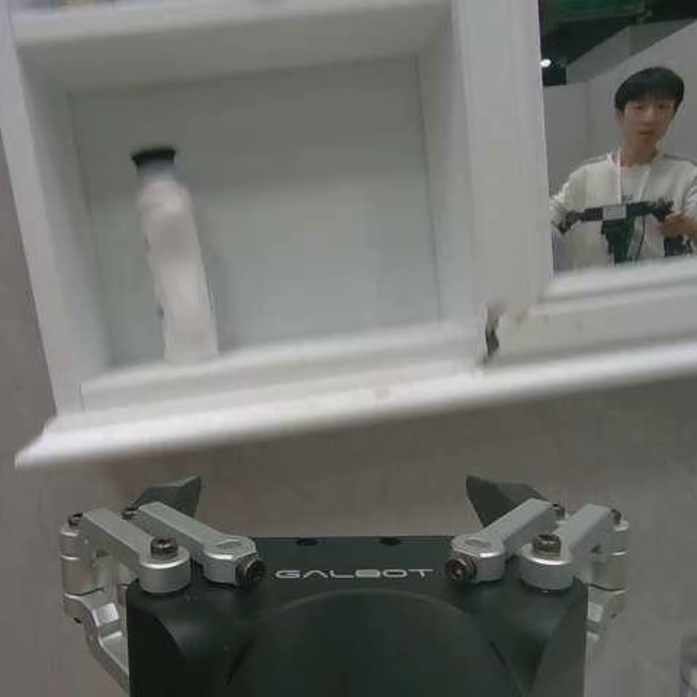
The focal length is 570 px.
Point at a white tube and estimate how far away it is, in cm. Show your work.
Pixel: (173, 262)
Edges: (155, 146), (193, 361)
Span in the image = √((193 - 155)² + (361 - 146)²) = 218 px
Physical span ≈ 16.4 cm
Distance = focal length × physical span / span in the image = 570 × 16.4 / 218 = 42.9 cm
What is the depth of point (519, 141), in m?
0.40
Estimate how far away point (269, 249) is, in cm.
50.2
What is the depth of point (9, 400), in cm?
51.2
